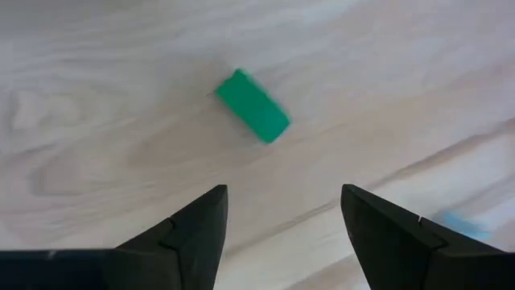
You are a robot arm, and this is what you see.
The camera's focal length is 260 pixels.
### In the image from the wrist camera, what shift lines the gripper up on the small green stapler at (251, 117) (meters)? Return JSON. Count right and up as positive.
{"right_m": -0.015, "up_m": 0.022}

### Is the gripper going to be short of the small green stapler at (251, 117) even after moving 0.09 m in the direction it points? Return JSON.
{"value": false}

